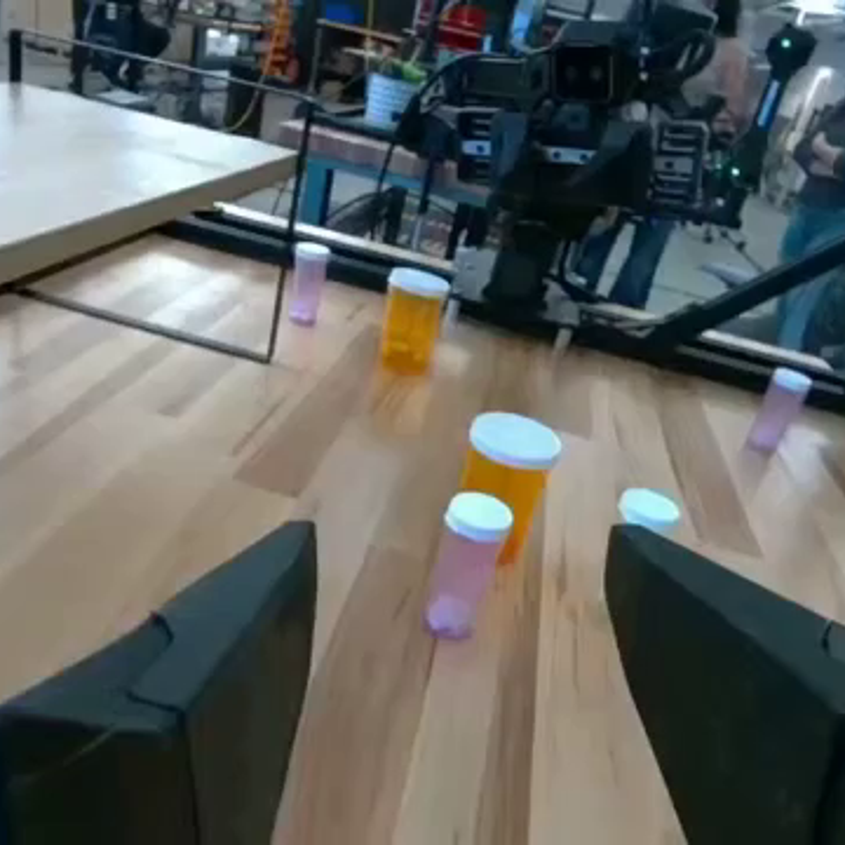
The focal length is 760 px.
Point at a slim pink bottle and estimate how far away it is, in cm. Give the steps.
Position in the image: (311, 273)
Opposite edges: (304, 322), (313, 243)
Apparent span = sqrt((313 - 304)**2 + (322 - 243)**2) = 80 px
Actual span ~ 6.5 cm
Distance = focal length * actual span / apparent span = 760 * 6.5 / 80 = 61.8 cm
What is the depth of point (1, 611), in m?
0.29
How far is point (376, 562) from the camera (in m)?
0.37
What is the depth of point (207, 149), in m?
0.43
